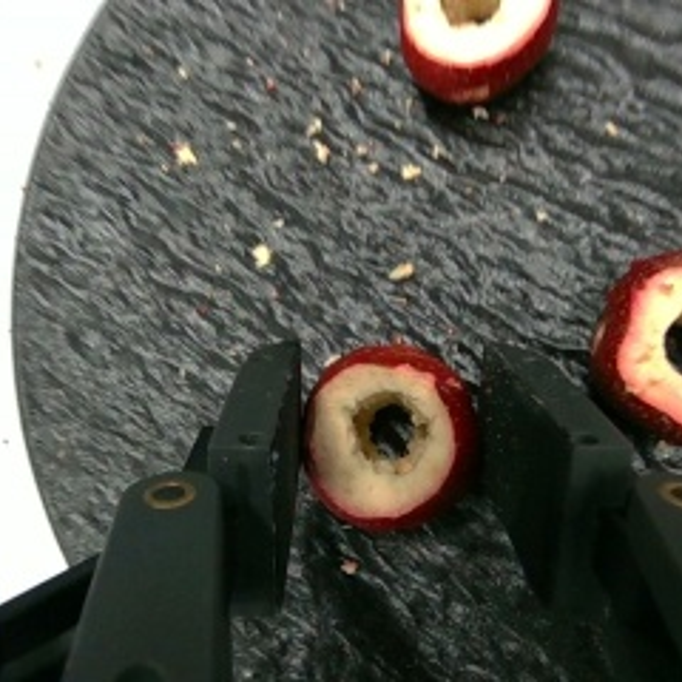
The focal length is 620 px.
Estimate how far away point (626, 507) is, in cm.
6.7
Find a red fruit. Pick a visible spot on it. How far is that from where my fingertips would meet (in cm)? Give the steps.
Where the fingertips would meet: pixel (388, 387), depth ≈ 11.2 cm
Red fruit: pixel (387, 387), depth ≈ 8.7 cm
Forward = object depth - fingertip depth = 8.7 - 11.2 = -2.5 cm
Right of the fingertips ≈ -0.2 cm
Down from the fingertips ≈ -0.2 cm
Distance = sqrt(forward^2 + right^2 + down^2) = sqrt((-2.5)^2 + (-0.2)^2 + (-0.2)^2) = 2.5 cm
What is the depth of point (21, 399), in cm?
12.9
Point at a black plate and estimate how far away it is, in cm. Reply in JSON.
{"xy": [544, 200], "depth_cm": 11.7}
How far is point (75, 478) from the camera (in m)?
0.125
